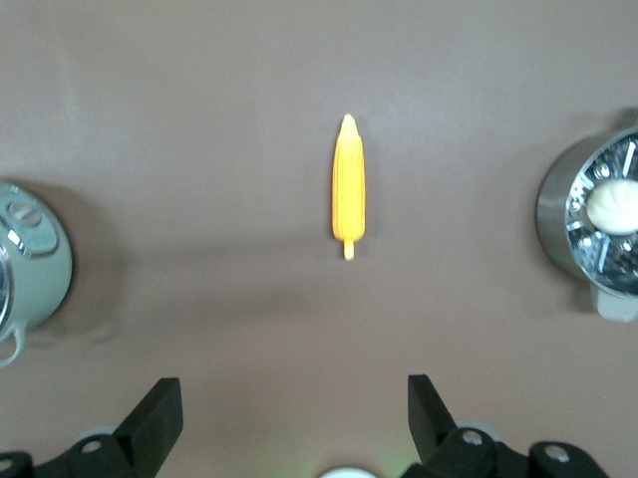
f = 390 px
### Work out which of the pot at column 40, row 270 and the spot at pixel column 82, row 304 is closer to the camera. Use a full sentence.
Weighing the pot at column 40, row 270 against the spot at pixel column 82, row 304 for camera distance, the nearer is the pot at column 40, row 270.

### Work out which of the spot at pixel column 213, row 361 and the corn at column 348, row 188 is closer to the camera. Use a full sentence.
Weighing the spot at pixel column 213, row 361 against the corn at column 348, row 188 for camera distance, the nearer is the corn at column 348, row 188.

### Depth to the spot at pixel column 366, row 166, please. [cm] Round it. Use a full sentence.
The distance from the camera to the spot at pixel column 366, row 166 is 59 centimetres.

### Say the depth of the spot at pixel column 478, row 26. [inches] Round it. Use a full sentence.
The depth of the spot at pixel column 478, row 26 is 21 inches.

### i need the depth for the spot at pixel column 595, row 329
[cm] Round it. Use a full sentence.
The distance between the lens and the spot at pixel column 595, row 329 is 62 centimetres.

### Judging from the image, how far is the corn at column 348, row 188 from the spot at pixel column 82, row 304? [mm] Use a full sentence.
The distance from the corn at column 348, row 188 to the spot at pixel column 82, row 304 is 488 millimetres.

